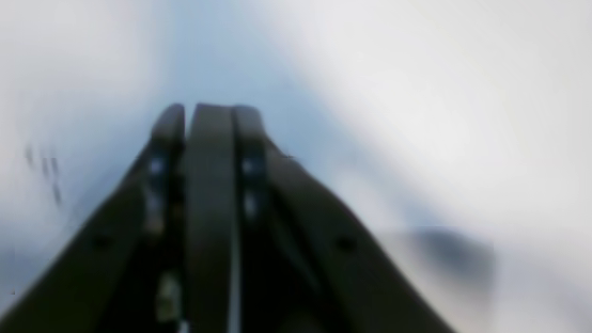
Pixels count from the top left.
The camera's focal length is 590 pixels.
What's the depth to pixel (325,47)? 14.4 cm
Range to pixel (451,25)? 14.3 cm
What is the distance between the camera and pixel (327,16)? 14.3 cm
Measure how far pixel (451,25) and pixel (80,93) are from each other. 9.2 cm
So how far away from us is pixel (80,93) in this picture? 14.8 cm
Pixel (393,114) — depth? 14.5 cm
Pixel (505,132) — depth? 14.4 cm
